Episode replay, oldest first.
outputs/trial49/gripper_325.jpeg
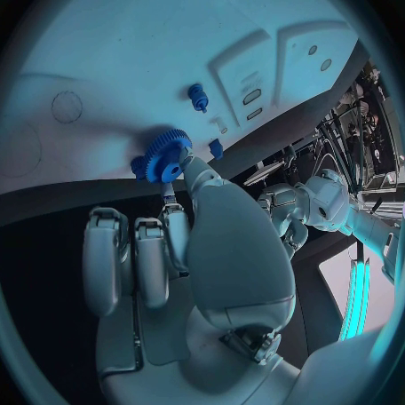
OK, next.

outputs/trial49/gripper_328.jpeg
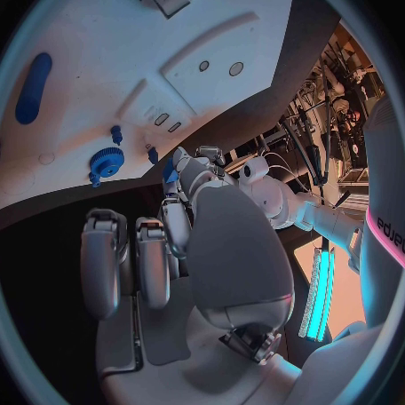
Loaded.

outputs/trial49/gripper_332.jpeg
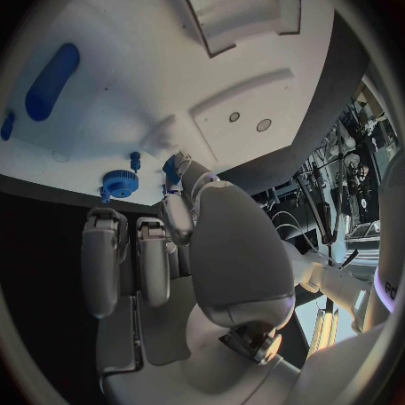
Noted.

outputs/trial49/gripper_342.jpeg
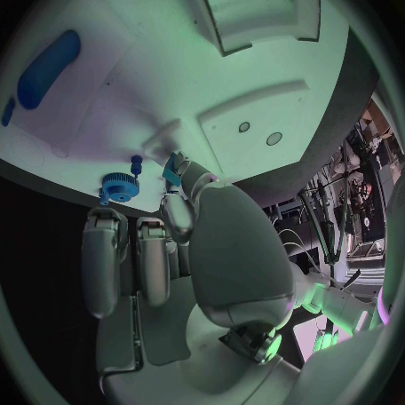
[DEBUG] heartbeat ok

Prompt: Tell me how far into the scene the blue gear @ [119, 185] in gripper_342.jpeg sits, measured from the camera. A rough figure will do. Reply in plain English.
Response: The camera sees the blue gear @ [119, 185] in gripper_342.jpeg at a depth of 0.15 m.

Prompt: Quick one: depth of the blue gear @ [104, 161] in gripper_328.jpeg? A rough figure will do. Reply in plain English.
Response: The depth of the blue gear @ [104, 161] in gripper_328.jpeg is 0.15 m.

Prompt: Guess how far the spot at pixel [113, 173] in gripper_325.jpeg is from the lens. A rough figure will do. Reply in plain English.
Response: The spot at pixel [113, 173] in gripper_325.jpeg sits 0.13 m from the camera.

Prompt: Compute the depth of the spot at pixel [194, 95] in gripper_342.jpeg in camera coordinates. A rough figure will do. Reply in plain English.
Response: Along the camera's viewing axis, the spot at pixel [194, 95] in gripper_342.jpeg is 0.08 m out.

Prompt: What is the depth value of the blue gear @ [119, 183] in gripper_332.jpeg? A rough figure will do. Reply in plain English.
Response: From where the picture was taken, the blue gear @ [119, 183] in gripper_332.jpeg is about 0.16 m away.

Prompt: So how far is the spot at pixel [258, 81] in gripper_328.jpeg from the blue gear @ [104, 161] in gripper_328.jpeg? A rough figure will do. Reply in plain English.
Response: From the spot at pixel [258, 81] in gripper_328.jpeg to the blue gear @ [104, 161] in gripper_328.jpeg it is 0.28 m.

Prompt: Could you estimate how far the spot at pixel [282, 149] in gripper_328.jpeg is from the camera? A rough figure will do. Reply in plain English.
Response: Looking through the camera, the spot at pixel [282, 149] in gripper_328.jpeg is about 1.19 m away.

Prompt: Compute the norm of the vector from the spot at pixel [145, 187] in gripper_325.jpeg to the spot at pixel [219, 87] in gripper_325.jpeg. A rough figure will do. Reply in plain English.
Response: Between the spot at pixel [145, 187] in gripper_325.jpeg and the spot at pixel [219, 87] in gripper_325.jpeg, the distance is 0.21 m.

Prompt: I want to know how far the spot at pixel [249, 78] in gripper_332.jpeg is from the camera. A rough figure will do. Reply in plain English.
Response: The image puts the spot at pixel [249, 78] in gripper_332.jpeg at a depth of 0.08 m.

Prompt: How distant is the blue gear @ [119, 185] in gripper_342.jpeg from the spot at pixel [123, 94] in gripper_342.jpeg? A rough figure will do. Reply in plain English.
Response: The segment joining the spot at pixel [123, 94] in gripper_342.jpeg and the blue gear @ [119, 185] in gripper_342.jpeg has a length of 0.11 m.

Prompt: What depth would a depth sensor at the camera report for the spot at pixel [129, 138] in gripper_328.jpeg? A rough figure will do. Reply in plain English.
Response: The estimated depth of the spot at pixel [129, 138] in gripper_328.jpeg from the camera is 0.16 m.

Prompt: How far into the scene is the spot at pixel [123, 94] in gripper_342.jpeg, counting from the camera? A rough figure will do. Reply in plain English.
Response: The distance between the lens and the spot at pixel [123, 94] in gripper_342.jpeg is 0.06 m.

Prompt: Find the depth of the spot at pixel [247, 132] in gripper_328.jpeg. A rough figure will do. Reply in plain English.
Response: In camera coordinates, the spot at pixel [247, 132] in gripper_328.jpeg has a depth of 0.44 m.

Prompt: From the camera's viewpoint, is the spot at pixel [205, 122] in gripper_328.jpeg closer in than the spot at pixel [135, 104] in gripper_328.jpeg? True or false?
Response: False

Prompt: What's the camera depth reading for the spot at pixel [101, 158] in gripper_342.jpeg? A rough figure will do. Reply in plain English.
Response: The depth of the spot at pixel [101, 158] in gripper_342.jpeg is 0.11 m.

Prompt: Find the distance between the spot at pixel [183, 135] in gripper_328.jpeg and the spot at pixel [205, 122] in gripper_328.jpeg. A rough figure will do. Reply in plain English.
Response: From the spot at pixel [183, 135] in gripper_328.jpeg to the spot at pixel [205, 122] in gripper_328.jpeg it is 0.05 m.

